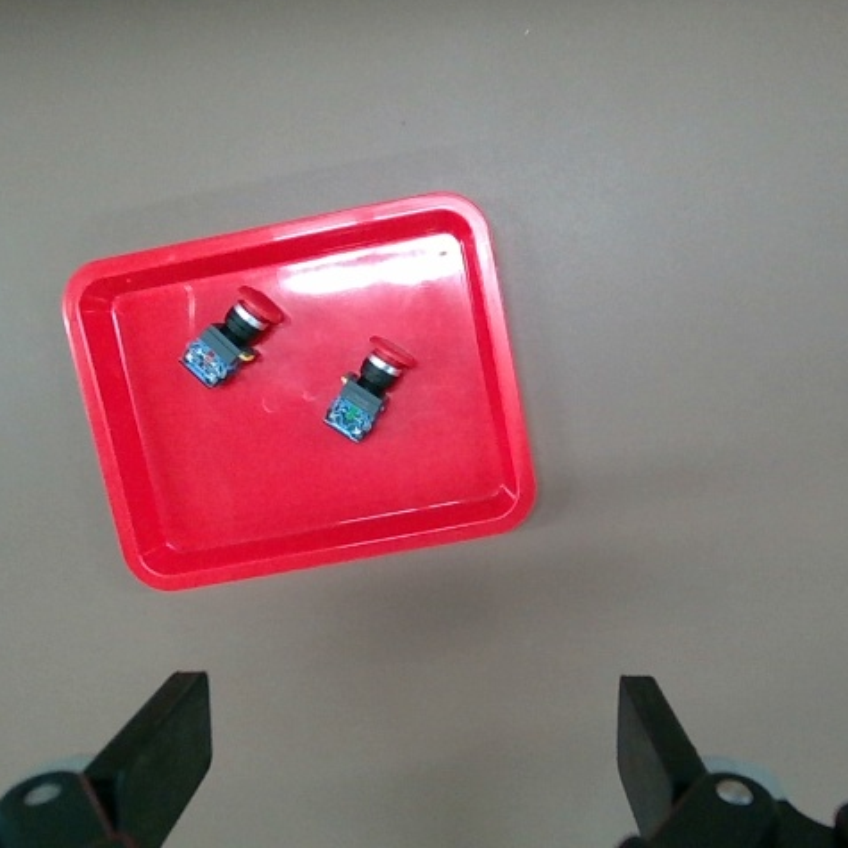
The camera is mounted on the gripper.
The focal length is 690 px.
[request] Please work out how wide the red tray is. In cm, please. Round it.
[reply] about 33 cm
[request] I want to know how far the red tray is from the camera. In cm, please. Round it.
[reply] about 57 cm
